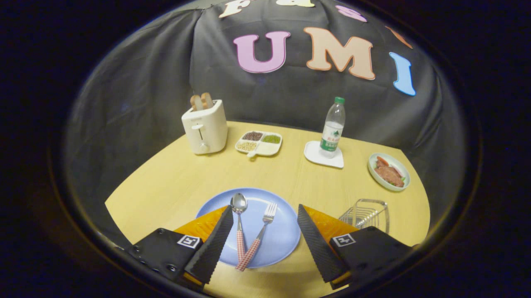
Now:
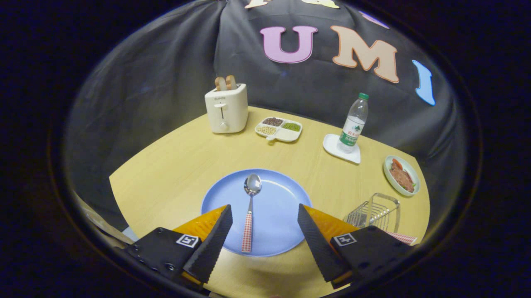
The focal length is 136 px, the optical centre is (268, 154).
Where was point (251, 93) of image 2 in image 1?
[229, 107]
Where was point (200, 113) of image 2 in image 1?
[181, 133]
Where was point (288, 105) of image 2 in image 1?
[266, 115]
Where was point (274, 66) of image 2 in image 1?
[249, 77]
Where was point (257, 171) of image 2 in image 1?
[241, 190]
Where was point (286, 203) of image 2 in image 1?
[273, 216]
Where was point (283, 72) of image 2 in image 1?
[258, 82]
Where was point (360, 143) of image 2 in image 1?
[341, 146]
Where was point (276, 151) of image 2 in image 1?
[258, 166]
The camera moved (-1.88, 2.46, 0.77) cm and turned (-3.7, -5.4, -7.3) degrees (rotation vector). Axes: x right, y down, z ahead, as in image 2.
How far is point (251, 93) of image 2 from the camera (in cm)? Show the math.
Same point in image 1: (229, 107)
Lens distortion: too large to triangulate
Estimated depth ≈ 74.8 cm
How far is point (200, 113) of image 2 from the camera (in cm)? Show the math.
Same point in image 1: (181, 133)
Lens distortion: too large to triangulate
Estimated depth ≈ 85.8 cm
